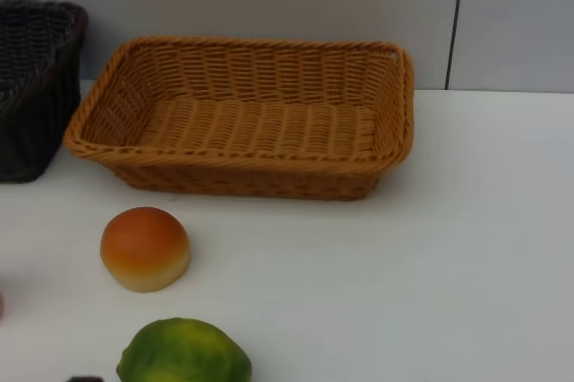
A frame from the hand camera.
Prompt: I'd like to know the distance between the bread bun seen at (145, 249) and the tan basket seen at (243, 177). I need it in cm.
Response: Roughly 11.0 centimeters.

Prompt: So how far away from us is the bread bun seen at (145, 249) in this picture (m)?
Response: Roughly 0.461 meters.

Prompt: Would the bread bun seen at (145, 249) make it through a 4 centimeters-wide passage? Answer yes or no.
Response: No.

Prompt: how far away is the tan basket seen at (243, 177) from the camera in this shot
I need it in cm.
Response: Roughly 52.4 centimeters.

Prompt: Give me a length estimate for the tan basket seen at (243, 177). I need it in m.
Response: Roughly 0.291 meters.

